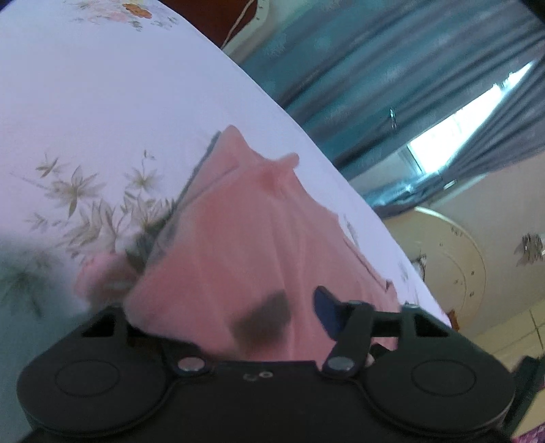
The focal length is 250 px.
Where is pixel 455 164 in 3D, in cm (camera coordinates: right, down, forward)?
(103.7, -35.9, 105.7)

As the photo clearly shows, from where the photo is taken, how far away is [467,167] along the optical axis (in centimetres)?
104.4

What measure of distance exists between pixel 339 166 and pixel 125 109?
124.0 cm

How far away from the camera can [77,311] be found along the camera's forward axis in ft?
0.228

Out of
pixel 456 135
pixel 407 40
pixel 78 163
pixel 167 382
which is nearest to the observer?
pixel 167 382

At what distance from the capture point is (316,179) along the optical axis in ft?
1.088

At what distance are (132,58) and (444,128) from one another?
1451 mm

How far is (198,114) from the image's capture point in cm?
19.4

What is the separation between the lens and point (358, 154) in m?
1.197

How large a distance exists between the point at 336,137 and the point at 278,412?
4.304 ft

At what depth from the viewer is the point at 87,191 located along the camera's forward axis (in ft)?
0.300

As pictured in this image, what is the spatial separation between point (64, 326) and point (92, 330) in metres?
0.011

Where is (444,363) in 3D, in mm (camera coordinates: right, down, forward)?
(50, 37, 50)

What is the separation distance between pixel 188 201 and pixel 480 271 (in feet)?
7.068

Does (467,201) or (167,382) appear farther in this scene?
(467,201)

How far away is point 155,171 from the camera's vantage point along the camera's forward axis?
130 mm

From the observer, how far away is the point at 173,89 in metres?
0.185

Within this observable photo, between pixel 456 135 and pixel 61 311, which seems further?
pixel 456 135

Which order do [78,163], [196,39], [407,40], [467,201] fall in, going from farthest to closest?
[467,201], [407,40], [196,39], [78,163]

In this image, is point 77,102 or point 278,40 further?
point 278,40

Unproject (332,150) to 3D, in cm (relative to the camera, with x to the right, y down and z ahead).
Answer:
(33.9, -40.5, 121.8)

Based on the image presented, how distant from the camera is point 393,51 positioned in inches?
33.88

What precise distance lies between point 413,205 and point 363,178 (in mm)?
331
